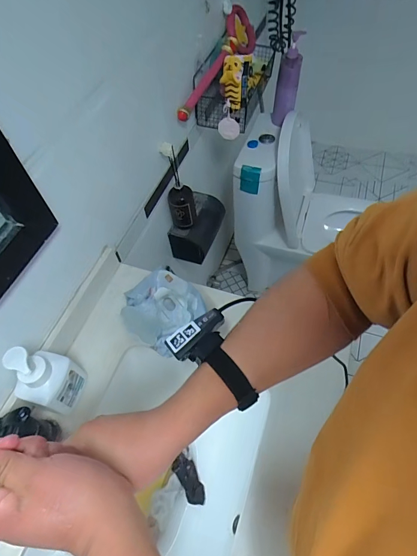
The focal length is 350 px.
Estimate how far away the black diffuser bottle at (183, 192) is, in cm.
100.9
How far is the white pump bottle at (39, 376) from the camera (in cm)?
58.3
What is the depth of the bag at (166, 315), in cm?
73.0
